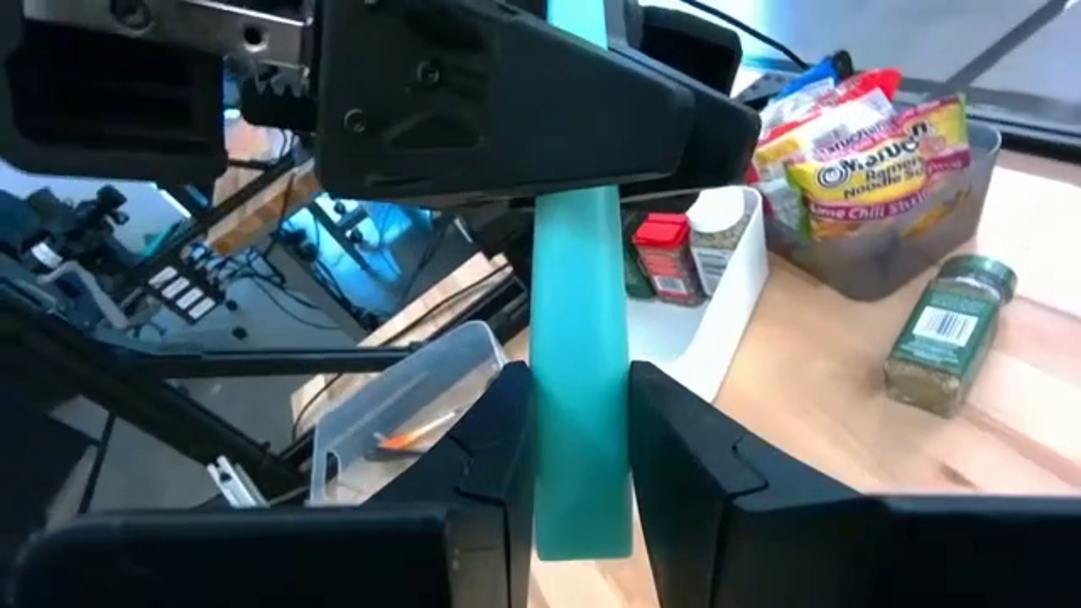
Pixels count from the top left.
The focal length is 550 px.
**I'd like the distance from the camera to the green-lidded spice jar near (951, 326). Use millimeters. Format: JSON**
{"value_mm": 350}

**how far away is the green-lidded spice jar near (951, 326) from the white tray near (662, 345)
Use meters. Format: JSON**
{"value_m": 0.215}

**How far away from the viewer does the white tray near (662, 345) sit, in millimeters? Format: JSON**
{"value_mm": 500}

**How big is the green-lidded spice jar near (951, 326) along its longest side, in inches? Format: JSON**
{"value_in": 4.5}

